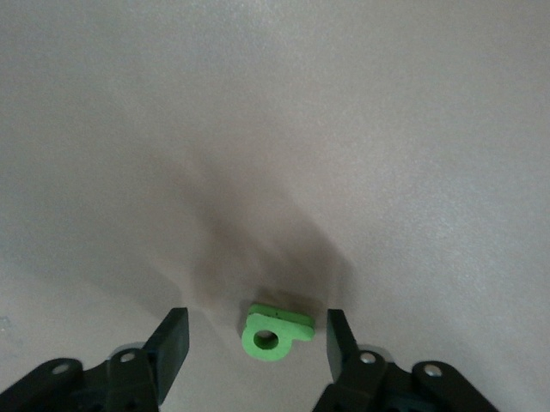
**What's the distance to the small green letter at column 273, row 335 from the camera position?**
0.160 m or so.

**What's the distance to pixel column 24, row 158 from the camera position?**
0.146 m or so.

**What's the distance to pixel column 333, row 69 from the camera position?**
0.134 m or so.

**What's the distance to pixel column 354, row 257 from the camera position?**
0.152 m or so.

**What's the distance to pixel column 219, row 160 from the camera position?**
0.144 m or so.

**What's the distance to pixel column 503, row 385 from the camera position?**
0.166 m or so.

